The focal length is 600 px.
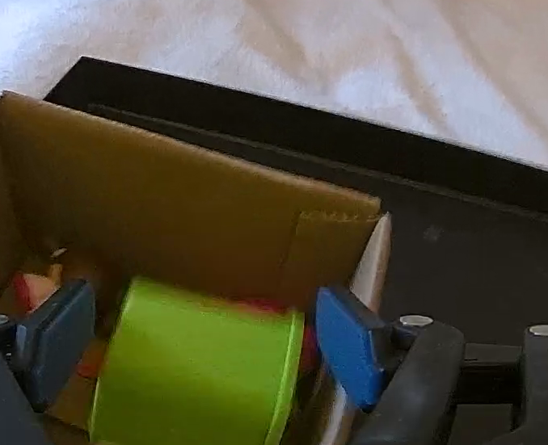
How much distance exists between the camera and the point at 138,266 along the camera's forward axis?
0.816 ft

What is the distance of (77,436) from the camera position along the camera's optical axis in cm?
20.0

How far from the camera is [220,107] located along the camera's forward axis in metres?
0.339

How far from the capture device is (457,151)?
12.70 inches

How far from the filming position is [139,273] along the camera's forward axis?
25.2 cm

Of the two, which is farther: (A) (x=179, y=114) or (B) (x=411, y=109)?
(B) (x=411, y=109)

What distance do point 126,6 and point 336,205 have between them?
329mm

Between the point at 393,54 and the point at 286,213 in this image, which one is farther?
the point at 393,54

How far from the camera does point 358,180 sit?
339 mm

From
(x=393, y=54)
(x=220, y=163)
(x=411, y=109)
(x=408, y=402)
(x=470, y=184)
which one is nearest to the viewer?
(x=408, y=402)

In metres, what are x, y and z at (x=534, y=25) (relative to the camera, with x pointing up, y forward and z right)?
(0.177, 0.512, 0.251)

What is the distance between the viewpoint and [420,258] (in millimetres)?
310

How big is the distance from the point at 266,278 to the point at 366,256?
5.0cm

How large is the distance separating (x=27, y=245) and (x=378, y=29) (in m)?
0.341

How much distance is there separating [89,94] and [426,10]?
31.4cm

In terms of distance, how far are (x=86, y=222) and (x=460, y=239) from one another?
0.197m

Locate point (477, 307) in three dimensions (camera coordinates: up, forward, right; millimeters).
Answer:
(-45, 294, 104)

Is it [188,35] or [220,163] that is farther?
[188,35]

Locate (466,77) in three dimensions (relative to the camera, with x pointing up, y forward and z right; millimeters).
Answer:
(108, 442, 151)

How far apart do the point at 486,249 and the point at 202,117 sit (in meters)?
0.178

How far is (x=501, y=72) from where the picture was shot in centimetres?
45.2

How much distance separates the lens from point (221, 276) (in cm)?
23.8

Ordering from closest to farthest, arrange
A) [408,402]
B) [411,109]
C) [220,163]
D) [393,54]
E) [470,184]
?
[408,402], [220,163], [470,184], [411,109], [393,54]
